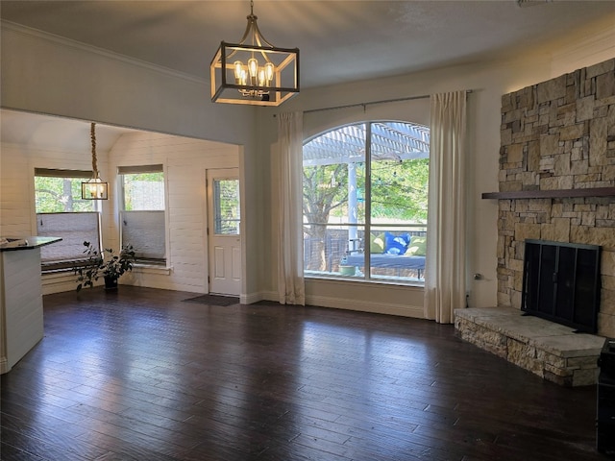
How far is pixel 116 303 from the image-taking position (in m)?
6.81

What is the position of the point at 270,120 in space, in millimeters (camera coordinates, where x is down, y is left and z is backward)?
(-1662, 559, -6660)

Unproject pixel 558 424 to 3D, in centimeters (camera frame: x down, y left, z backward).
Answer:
(127, -165, -290)

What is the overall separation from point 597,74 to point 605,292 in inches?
77.3

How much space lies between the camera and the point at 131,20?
3.79 m

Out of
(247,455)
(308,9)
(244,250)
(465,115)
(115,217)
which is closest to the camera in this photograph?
(247,455)

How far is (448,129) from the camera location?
531 cm

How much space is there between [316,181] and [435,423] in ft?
13.5

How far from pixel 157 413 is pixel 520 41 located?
4.70 metres

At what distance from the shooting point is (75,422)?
2.99 meters

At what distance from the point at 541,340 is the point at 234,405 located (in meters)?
2.60

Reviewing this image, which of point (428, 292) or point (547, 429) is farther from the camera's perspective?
point (428, 292)

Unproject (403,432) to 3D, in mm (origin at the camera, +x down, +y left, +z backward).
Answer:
(1292, -611, -2816)

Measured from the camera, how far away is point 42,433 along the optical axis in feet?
9.35

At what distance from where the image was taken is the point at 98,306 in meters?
6.55

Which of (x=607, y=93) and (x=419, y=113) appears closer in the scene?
(x=607, y=93)

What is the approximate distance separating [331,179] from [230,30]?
9.09 ft

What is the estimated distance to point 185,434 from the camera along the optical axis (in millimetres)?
2816

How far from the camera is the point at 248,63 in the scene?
9.25ft

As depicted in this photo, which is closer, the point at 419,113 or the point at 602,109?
the point at 602,109

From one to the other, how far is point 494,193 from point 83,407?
14.7 ft

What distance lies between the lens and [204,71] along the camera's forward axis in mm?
5355

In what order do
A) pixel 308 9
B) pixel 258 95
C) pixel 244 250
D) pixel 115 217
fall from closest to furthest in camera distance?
pixel 258 95, pixel 308 9, pixel 244 250, pixel 115 217
